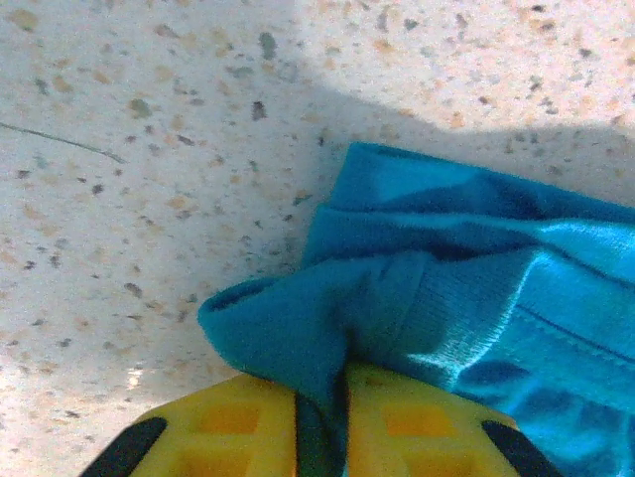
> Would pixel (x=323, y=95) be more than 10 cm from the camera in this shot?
No
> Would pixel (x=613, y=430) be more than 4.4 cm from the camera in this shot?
Yes
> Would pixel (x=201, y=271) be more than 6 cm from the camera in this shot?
Yes
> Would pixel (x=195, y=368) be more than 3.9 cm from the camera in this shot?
Yes
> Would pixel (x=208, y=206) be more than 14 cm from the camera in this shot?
No
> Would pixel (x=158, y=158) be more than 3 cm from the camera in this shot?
Yes
